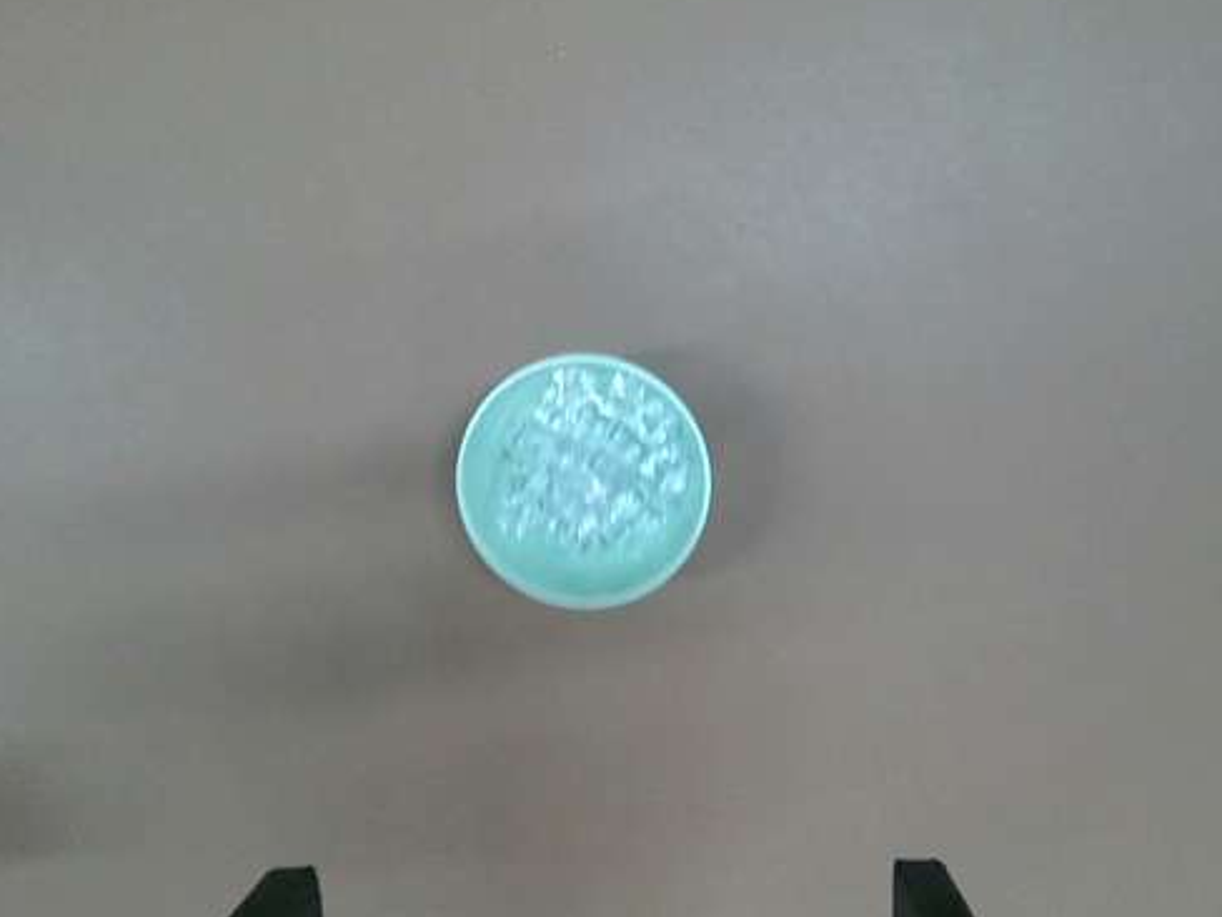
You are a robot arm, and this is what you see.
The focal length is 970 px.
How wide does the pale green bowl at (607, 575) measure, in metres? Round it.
roughly 0.13 metres
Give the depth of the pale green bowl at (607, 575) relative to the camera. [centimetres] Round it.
roughly 54 centimetres
